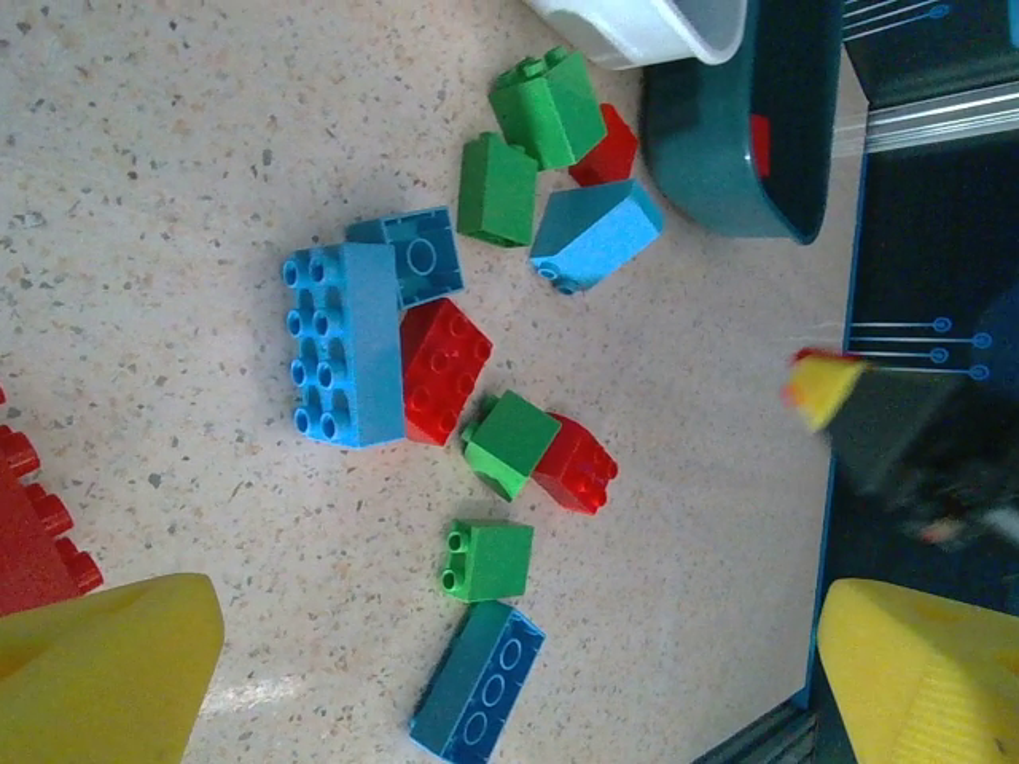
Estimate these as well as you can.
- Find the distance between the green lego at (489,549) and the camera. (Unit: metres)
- 0.264 metres.
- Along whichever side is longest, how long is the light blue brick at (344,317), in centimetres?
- 6.2 centimetres.
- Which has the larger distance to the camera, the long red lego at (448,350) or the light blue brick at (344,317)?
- The long red lego.
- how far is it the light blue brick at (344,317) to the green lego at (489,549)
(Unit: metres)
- 0.126 metres.
